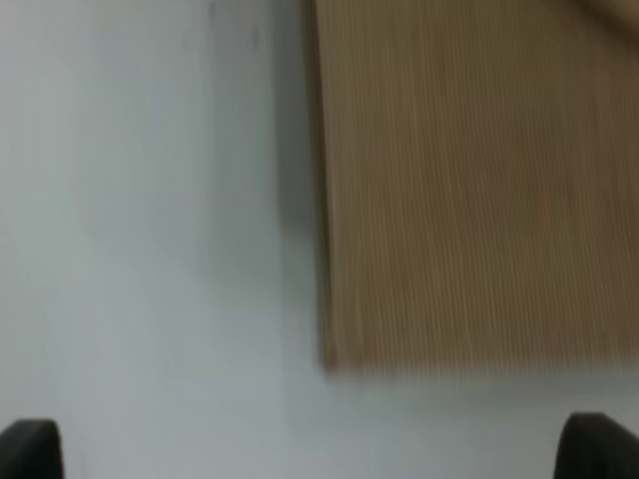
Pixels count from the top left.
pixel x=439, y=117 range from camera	0.341 metres
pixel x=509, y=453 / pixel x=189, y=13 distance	0.247 metres
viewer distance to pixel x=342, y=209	0.327 metres
